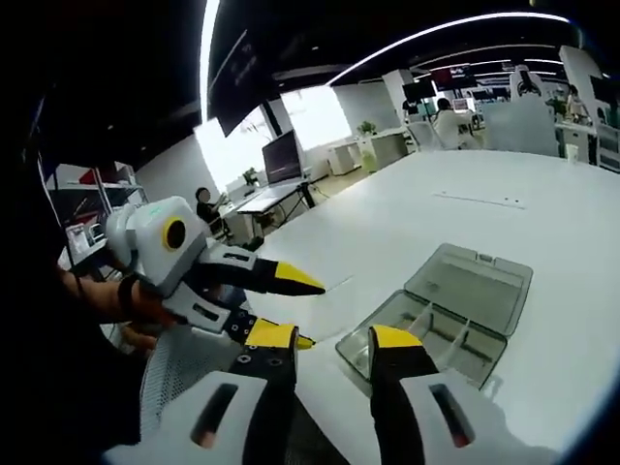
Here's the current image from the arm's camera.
| the open plastic box seen at (438, 321) depth (from camera) | 21.2 cm. |
| real distance point (273, 189) to point (282, 370) | 106.6 cm. |
| point (330, 374) z-depth | 22.7 cm. |
